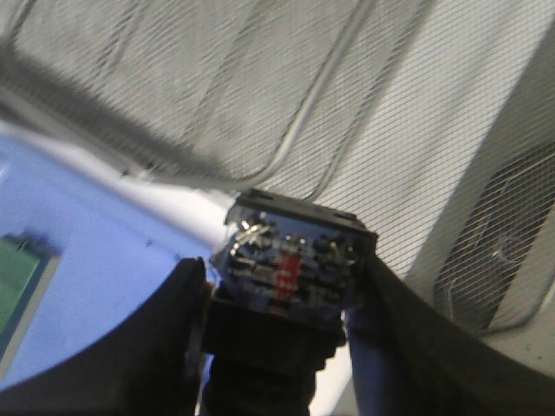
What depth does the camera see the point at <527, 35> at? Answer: Close to 33.2cm.
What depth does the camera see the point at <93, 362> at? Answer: Close to 7.0cm.
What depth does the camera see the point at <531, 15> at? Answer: Close to 33.1cm.
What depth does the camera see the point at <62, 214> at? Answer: Close to 38.3cm.
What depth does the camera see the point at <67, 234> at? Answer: Close to 38.1cm.
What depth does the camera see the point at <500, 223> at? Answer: Close to 33.7cm.
